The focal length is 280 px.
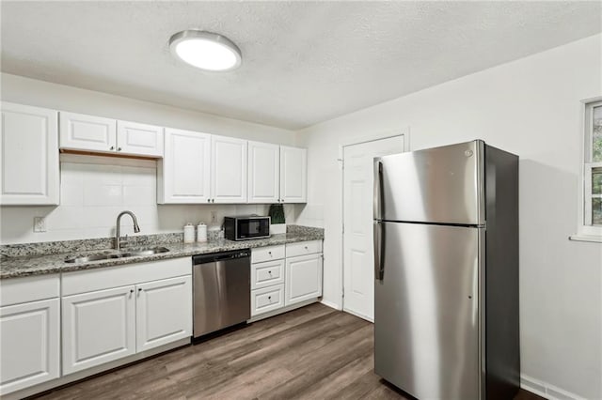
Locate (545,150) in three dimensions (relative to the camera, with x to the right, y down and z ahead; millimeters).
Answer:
(1697, -343, 1937)

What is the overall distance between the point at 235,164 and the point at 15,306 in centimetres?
212

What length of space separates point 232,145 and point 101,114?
4.18 feet

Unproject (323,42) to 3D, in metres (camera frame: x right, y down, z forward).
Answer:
(0.15, -1.04, 1.84)

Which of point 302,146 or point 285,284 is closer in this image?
point 285,284

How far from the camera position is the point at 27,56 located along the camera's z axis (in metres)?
2.02

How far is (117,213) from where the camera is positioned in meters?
2.76

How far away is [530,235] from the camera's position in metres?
2.00

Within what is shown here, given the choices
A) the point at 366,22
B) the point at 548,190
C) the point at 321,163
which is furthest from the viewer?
the point at 321,163

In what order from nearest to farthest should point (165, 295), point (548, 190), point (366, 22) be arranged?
point (366, 22) < point (548, 190) < point (165, 295)

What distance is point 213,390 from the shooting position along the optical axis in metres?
2.00

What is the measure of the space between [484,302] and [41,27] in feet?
10.1

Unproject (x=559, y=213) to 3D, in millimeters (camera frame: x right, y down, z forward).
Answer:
(1744, 92, 1881)

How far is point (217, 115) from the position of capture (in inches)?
136

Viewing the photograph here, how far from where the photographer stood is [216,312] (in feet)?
8.96

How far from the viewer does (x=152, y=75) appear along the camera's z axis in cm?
231

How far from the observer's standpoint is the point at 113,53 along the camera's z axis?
197cm

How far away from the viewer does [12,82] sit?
230 cm

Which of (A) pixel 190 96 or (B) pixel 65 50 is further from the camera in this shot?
(A) pixel 190 96

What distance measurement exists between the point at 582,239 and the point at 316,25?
2146 millimetres

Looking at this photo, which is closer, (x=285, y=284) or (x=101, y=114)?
(x=101, y=114)

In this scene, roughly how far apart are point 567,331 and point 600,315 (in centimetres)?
22

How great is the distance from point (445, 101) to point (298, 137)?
2166 millimetres
